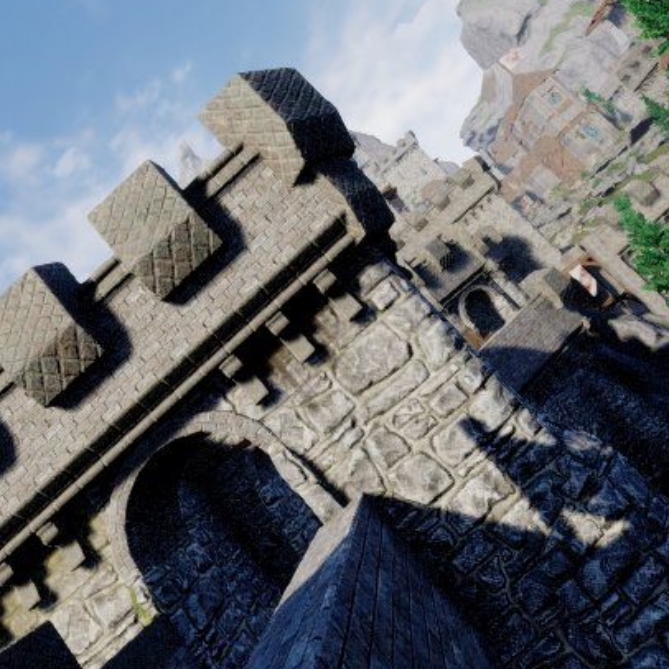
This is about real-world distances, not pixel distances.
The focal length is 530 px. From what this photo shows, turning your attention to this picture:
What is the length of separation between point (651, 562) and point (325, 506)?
458cm

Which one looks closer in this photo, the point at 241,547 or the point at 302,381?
the point at 302,381

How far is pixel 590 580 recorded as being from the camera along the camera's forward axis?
24.9 feet

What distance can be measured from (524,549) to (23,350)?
812 cm

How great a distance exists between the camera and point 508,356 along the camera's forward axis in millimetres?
25711

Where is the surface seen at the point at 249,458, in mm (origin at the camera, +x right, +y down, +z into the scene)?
(-2689, 3847, 16415)

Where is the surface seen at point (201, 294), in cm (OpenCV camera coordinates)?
(-213, -66, 831)

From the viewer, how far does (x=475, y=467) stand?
807cm

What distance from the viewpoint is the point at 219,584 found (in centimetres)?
1012

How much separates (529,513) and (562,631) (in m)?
1.67

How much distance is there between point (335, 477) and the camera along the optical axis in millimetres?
8279

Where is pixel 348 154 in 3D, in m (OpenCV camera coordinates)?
(0.21, -3.04, 8.78)

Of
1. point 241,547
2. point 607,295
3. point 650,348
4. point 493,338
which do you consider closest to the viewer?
point 241,547

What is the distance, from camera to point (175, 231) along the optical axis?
26.1 ft

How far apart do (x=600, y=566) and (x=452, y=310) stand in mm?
24998

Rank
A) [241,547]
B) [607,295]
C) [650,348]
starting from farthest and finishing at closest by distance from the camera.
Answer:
[607,295]
[650,348]
[241,547]

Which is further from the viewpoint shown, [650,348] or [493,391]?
[650,348]

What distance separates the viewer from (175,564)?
9.38m

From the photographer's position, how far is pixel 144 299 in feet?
27.6

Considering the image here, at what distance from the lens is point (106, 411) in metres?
8.30

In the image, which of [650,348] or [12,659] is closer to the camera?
[12,659]

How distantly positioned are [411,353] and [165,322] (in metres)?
3.93

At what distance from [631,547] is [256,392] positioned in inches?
230
